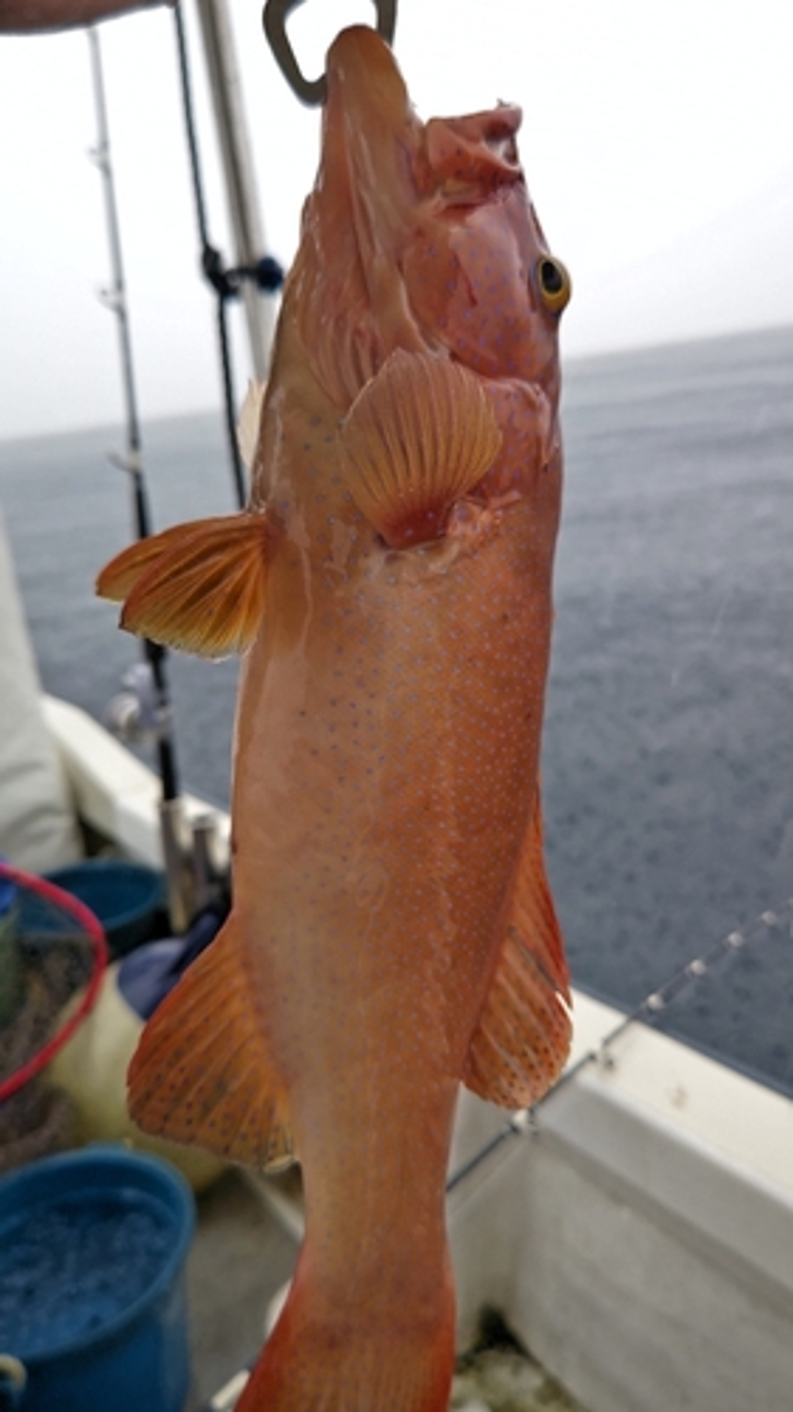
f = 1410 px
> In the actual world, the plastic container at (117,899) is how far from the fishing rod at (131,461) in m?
approximately 0.93 m
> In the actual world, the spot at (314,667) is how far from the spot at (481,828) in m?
approximately 0.16 m
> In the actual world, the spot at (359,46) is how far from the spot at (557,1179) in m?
approximately 1.22 m
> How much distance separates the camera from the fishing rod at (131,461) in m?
approximately 1.95 m
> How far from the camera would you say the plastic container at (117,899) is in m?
approximately 2.55 m
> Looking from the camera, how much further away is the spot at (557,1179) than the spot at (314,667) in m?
approximately 0.70 m
